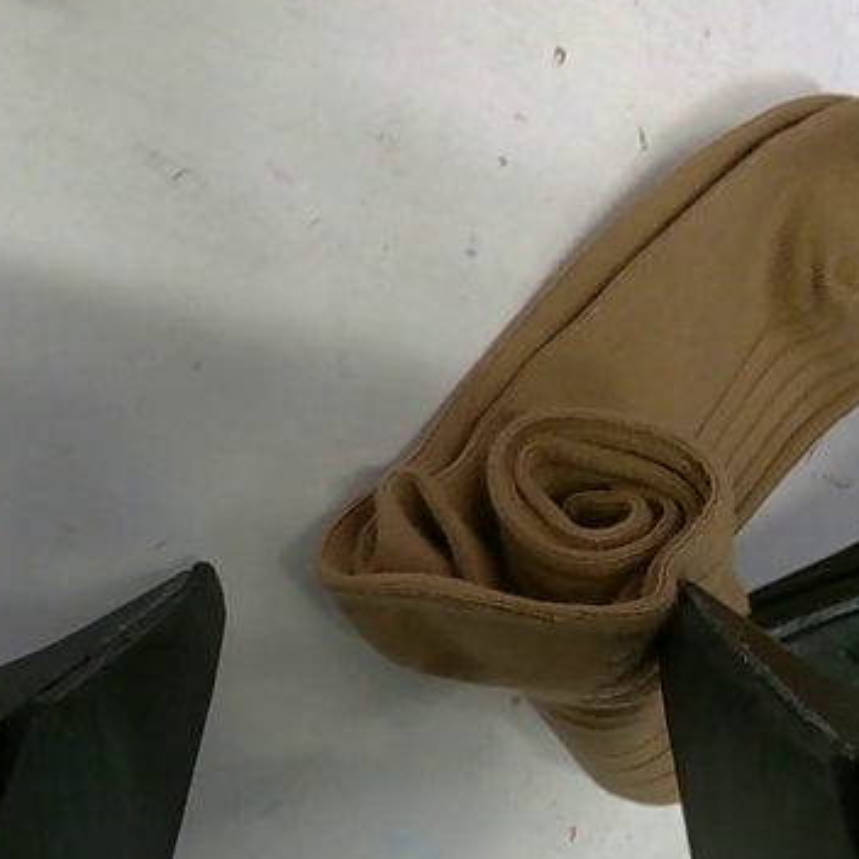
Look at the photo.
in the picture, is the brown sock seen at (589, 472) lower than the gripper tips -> no
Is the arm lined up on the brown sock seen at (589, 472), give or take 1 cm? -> no
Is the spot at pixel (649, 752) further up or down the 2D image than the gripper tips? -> down
